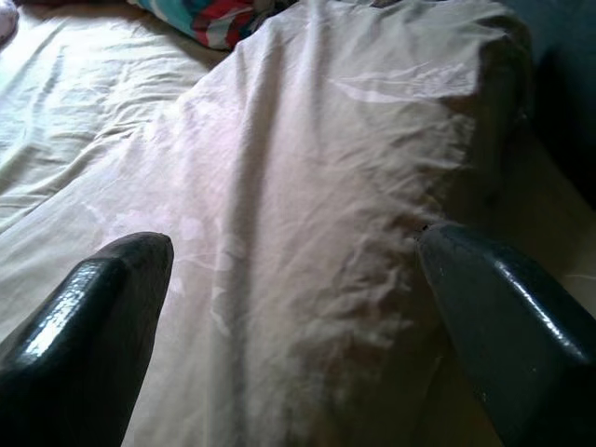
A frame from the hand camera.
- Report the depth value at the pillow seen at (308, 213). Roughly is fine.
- 10 in, roughly.
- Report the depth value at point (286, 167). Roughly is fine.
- 12 in, roughly.
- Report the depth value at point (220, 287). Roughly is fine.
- 9 in, roughly.
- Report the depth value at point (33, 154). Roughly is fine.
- 22 in, roughly.
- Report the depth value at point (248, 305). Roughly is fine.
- 9 in, roughly.
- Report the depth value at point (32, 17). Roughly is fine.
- 35 in, roughly.
